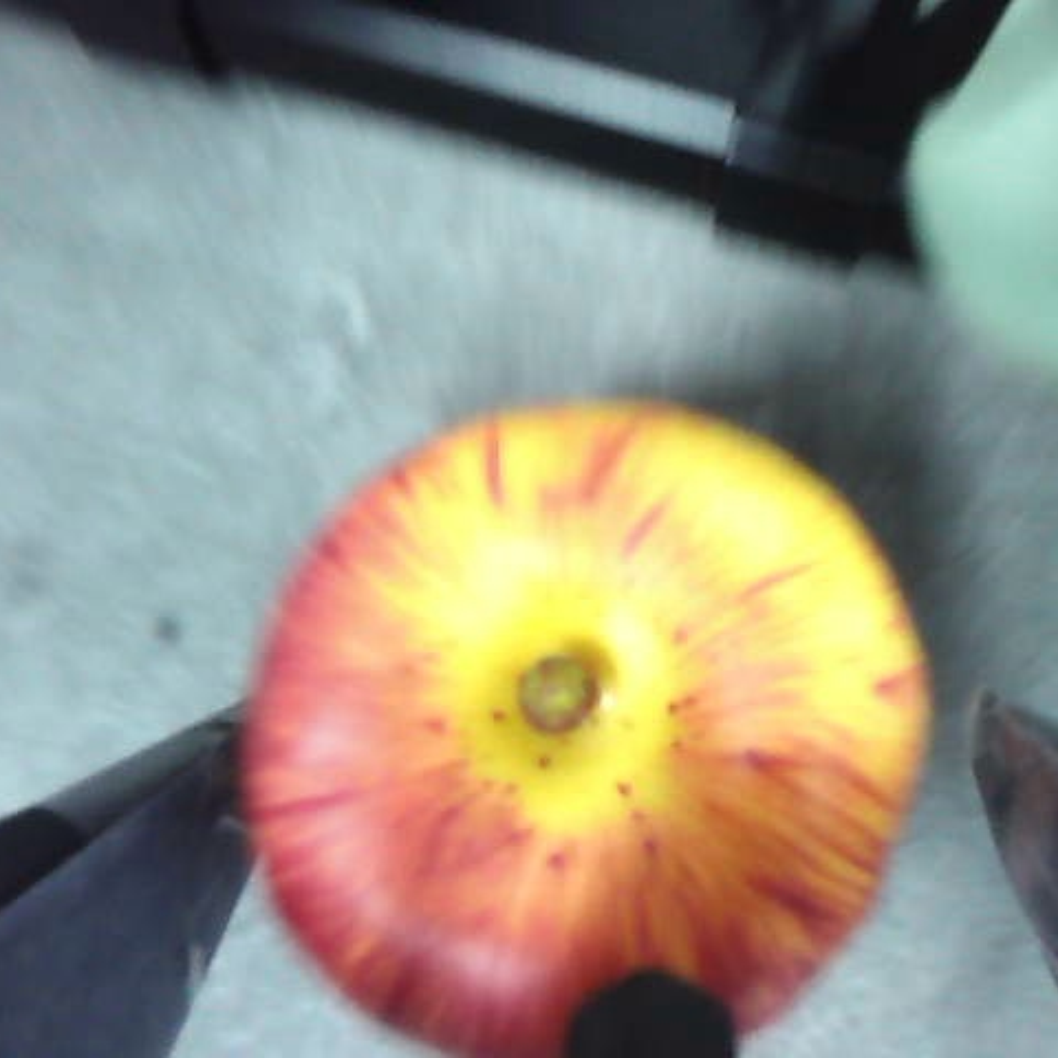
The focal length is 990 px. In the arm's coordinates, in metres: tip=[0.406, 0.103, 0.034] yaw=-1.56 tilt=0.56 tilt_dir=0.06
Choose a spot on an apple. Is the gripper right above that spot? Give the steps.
Apple: at (585, 708)
Going straight down, the gripper lands at: (633, 717)
Offset right in the image ~ -0.004 m
Offset up in the image ~ 0.001 m
Image right, in the arm's axes = (cos(yaw), sin(yaw)) = (cos(-1.56), sin(-1.56)) = (0.011, -1.000)
Image up, in the arm's axes = (-sin(yaw), cos(yaw)) = (1.000, 0.011)
Move = offset right * image right + offset up * image up = -0.004 * (0.011, -1.000) + 0.001 * (1.000, 0.011) = (0.001, 0.004) m
Goal = tip + move = (0.406, 0.103) + (0.001, 0.004) = (0.407, 0.107) m
Distance to move = sqrt(0.001**2 + 0.004**2) = 0.004 m
Lined up (within 0.02 m)? 0.004 < 0.02, so yes
